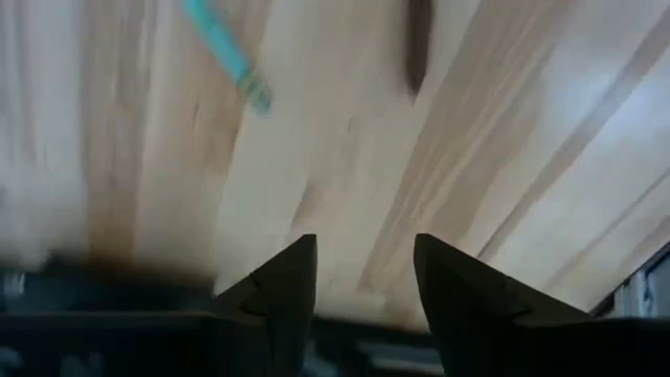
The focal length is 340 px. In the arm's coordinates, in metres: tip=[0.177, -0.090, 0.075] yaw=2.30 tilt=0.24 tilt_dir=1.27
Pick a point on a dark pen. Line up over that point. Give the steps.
Dark pen: pixel (417, 47)
Going straight down, the gripper lands at: (335, 139)
Gap right in the image ≈ 0.041 m
Gap up in the image ≈ 0.047 m
Image right, in the arm's axes = (cos(yaw), sin(yaw)) = (cos(2.30), sin(2.30)) = (-0.666, 0.746)
Image up, in the arm's axes = (-sin(yaw), cos(yaw)) = (-0.746, -0.666)
Move = gap right · image right + gap up · image up = 0.041 · (-0.666, 0.746) + 0.047 · (-0.746, -0.666) = (-0.062, -0.001) m
New position = tip + move = (0.177, -0.090) + (-0.062, -0.001) = (0.115, -0.091) m
Distance to move = √((-0.062)² + (-0.001)²) = 0.062 m
Already lined up (within 0.02 m)? 0.062 ≥ 0.02, so no
